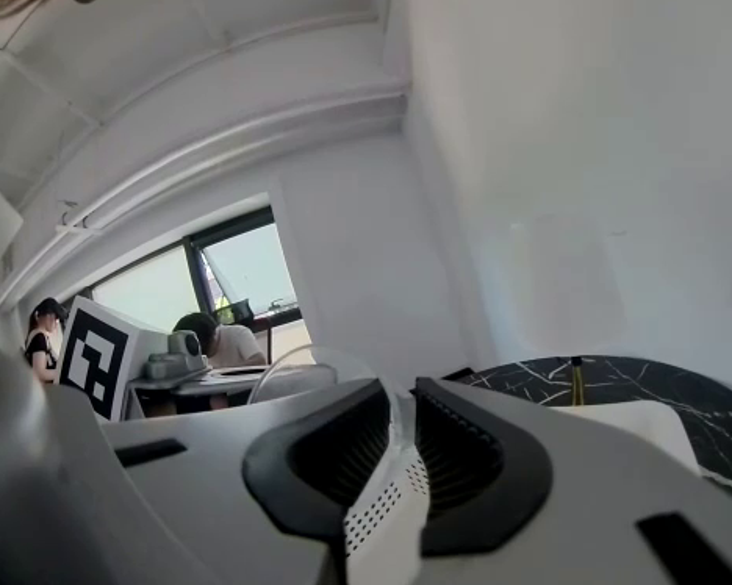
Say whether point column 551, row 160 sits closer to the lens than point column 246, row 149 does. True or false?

true

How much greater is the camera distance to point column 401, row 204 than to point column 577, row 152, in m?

1.19 m

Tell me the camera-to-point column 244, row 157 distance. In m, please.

1.38 m

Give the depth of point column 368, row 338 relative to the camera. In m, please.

1.66 m

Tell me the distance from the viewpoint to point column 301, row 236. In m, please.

1.58 m

